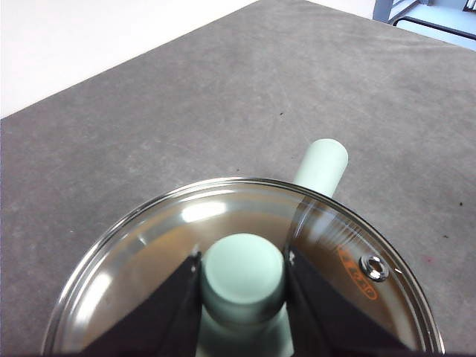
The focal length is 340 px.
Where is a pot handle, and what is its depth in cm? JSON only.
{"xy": [322, 164], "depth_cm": 24.2}
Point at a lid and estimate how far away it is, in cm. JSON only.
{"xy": [149, 246], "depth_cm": 16.6}
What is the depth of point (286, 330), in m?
0.12
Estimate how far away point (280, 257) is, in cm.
11.1
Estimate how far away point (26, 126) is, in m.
0.45
